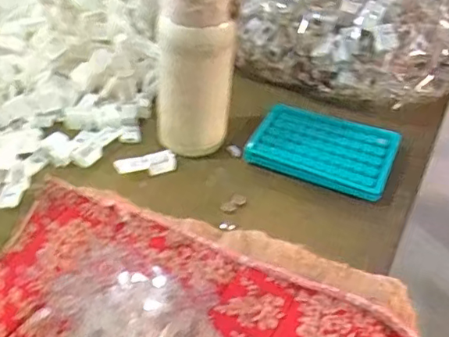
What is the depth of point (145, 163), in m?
0.496
